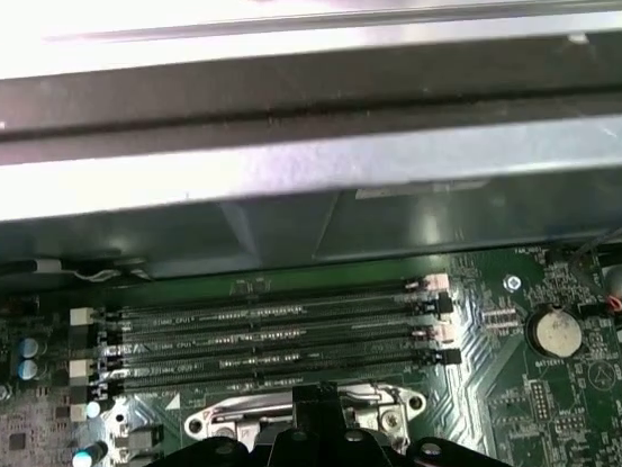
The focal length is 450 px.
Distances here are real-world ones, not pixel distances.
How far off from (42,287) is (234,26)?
0.556ft

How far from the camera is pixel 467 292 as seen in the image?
20.6 centimetres

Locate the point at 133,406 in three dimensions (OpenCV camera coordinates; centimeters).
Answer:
(-7.6, 7.4, 18.6)

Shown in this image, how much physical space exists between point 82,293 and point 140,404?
5.5 centimetres

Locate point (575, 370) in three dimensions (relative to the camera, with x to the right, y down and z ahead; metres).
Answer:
(0.117, 0.061, 0.202)

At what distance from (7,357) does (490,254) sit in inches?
8.69

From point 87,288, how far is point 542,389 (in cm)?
20.6

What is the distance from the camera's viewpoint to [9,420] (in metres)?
0.182

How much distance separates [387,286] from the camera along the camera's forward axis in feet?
0.660

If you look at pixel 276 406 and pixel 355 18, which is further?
pixel 355 18

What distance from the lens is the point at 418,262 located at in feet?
0.674

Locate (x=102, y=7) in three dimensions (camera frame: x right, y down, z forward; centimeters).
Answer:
(-11.8, -12.8, 24.4)

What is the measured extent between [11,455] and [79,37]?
21.1cm

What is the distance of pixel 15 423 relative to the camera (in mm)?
182

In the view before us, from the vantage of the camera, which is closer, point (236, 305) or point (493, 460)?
point (493, 460)

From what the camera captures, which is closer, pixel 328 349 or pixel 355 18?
pixel 328 349

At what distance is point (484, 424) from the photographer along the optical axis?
195 mm

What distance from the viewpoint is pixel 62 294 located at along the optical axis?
0.194 m

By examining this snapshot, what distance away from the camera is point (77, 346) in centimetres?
17.3

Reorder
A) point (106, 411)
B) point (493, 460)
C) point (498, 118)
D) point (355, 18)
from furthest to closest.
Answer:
point (355, 18), point (106, 411), point (493, 460), point (498, 118)

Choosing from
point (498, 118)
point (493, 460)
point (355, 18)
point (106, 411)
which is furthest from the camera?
point (355, 18)

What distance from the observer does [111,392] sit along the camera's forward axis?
0.598 feet
